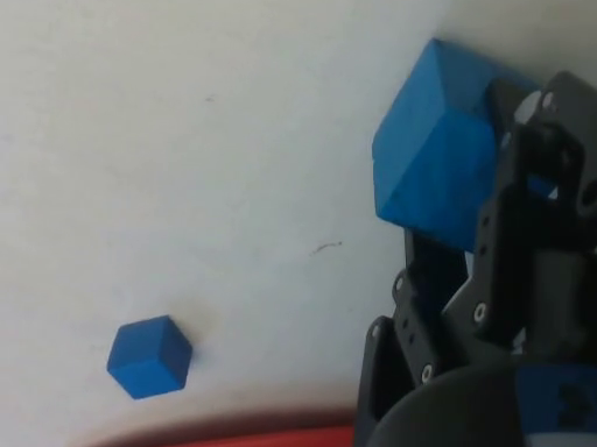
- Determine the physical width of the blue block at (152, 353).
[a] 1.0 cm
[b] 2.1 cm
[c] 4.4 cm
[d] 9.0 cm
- [c]
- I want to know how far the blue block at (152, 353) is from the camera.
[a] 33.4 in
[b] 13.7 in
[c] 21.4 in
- [b]
